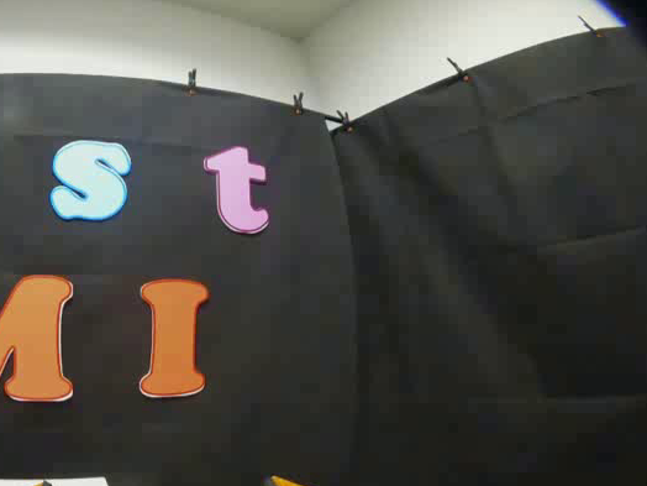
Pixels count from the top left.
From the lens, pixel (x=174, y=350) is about 30.9 in away.
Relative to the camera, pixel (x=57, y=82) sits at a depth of 31.7 in.
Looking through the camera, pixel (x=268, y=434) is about 33.9 in away.
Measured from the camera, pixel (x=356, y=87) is 59.5 in away.
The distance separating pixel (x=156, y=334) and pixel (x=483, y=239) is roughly 31.3 in.
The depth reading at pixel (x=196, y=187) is 36.6 in.
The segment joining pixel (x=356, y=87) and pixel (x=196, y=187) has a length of 36.6 in.
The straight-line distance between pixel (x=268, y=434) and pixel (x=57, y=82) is 45.2 in.
